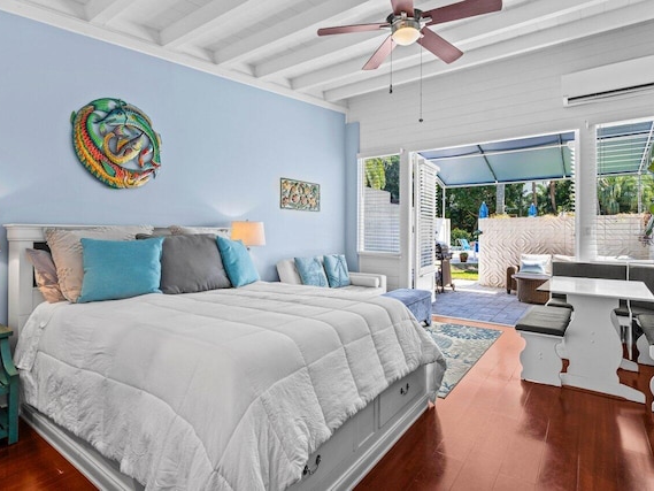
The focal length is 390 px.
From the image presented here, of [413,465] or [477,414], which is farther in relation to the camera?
[477,414]

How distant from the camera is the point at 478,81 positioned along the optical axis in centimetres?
473

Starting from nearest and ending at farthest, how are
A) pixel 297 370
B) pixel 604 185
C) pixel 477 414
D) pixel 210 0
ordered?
pixel 297 370 < pixel 477 414 < pixel 210 0 < pixel 604 185

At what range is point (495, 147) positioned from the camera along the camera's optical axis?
6.80 meters

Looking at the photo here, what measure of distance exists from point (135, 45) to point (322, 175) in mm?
2739

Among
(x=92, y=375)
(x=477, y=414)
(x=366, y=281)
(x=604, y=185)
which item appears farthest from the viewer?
(x=366, y=281)

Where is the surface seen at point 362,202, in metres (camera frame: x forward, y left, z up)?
(5.97, -0.55, 0.65)

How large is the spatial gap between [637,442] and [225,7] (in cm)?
420

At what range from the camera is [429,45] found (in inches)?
114

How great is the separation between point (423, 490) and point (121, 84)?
3.80 meters

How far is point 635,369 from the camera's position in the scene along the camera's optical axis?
128 inches

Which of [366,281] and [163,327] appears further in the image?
[366,281]

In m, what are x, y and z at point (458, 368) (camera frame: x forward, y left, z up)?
(3.38, -1.16, -1.08)

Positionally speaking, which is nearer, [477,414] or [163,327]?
[163,327]

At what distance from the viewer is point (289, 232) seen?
16.8ft

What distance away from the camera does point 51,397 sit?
217 centimetres

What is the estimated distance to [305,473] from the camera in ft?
5.19

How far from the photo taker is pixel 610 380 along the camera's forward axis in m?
2.86

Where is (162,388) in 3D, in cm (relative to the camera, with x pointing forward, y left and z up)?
(152, 63, -55)

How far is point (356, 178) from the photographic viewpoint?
594 cm

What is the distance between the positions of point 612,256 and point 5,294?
18.2ft

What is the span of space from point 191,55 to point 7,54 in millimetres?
1568

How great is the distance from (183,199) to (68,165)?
1000 mm
